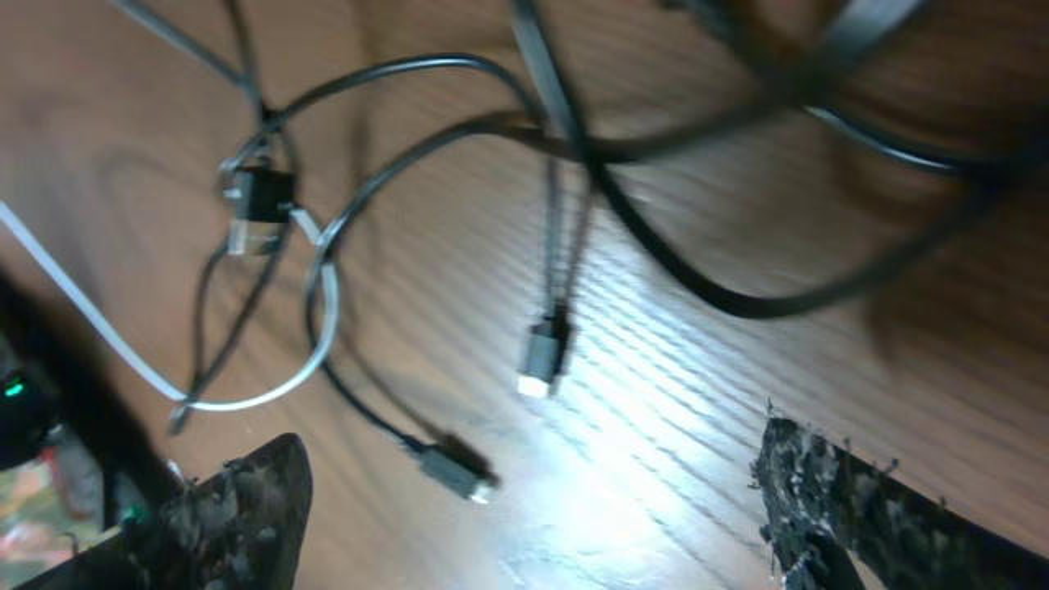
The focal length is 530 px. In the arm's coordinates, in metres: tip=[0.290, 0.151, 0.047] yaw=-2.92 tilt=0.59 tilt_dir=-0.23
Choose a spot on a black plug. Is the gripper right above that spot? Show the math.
Black plug: at (548, 338)
Where the gripper would land: (635, 384)
Offset right in the picture ≈ -0.025 m
Offset up in the picture ≈ 0.011 m
Picture right, in the arm's axes = (cos(yaw), sin(yaw)) = (cos(-2.92), sin(-2.92)) = (-0.976, -0.220)
Picture up, in the arm's axes = (-sin(yaw), cos(yaw)) = (0.220, -0.976)
Move = offset right · picture right + offset up · picture up = -0.025 · (-0.976, -0.220) + 0.011 · (0.220, -0.976) = (0.027, -0.005) m
Target = tip + move = (0.290, 0.151) + (0.027, -0.005) = (0.317, 0.146) m
Length of the move = √(0.027² + (-0.005)²) = 0.027 m
Lined up (within 0.02 m)? 0.027 ≥ 0.02, so no
